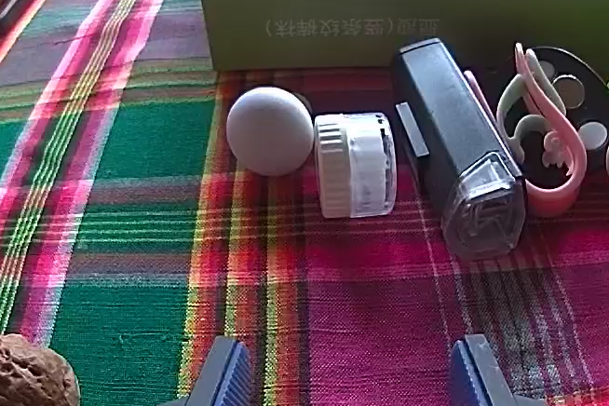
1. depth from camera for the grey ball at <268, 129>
15.6 cm
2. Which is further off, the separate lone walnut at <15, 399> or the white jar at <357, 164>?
the white jar
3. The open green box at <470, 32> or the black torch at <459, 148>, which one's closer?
the black torch
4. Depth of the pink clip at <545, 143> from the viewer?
14.7 cm
